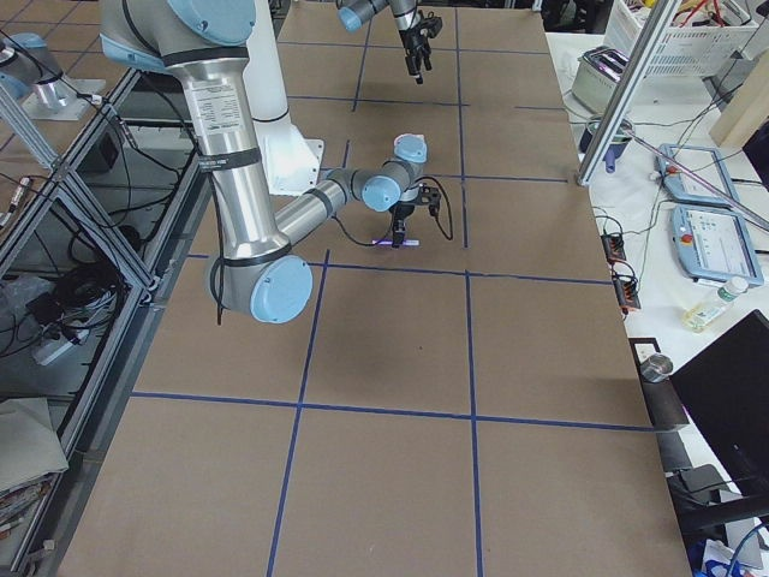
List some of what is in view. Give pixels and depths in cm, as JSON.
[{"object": "white plastic crate", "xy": [699, 34], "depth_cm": 183.1}, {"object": "white power strip", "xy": [42, 355], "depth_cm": 186.8}, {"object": "silver toaster", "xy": [600, 70], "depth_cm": 175.1}, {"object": "black monitor", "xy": [723, 391], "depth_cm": 85.8}, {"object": "small metal cup", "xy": [656, 368], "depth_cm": 108.7}, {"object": "aluminium frame post", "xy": [657, 28], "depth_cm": 103.0}]
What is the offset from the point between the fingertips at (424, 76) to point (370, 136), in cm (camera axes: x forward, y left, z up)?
6.3, 18.8, -18.6
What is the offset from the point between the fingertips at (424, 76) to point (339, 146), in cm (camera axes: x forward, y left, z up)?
3.1, 29.6, -23.0
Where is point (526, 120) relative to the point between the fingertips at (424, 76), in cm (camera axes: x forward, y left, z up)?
11.3, -38.7, -11.2
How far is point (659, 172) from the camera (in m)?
1.60
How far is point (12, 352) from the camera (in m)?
1.89
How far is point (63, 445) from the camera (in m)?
1.67
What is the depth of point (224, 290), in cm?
75.2
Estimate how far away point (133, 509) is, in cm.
90.2
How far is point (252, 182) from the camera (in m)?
0.68
